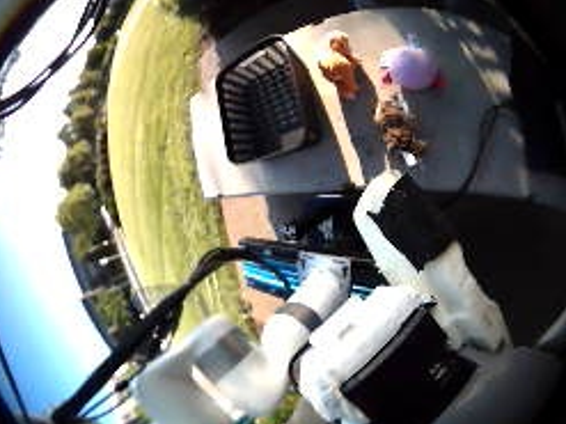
Q: Which is at less depth: pixel <202, 351> or pixel <409, 150>?
A: Pixel <202, 351>.
Q: camera to pixel <211, 349> distance pls
Use cm.
A: 19.3 centimetres.
Q: Please compute the straight-line distance between pixel <211, 349> and pixel <248, 264>. Use cm.
A: 37.5 centimetres.
Q: Which one's further back, pixel <248, 264> or pixel <163, 118>?
A: Pixel <163, 118>.
Q: Straight-line distance, pixel <388, 101> to pixel <250, 216> (cm)?
A: 133.3 centimetres.
